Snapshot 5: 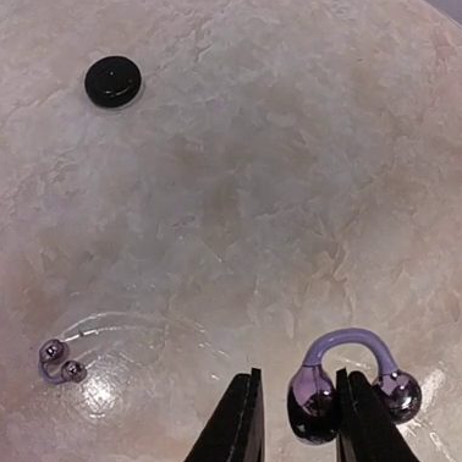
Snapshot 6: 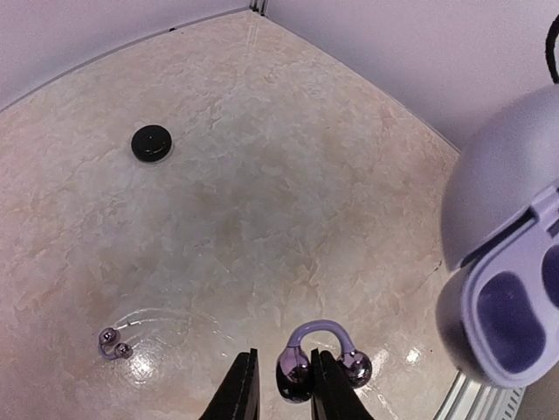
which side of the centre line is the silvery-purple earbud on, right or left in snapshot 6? Left.
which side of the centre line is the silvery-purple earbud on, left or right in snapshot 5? Left.
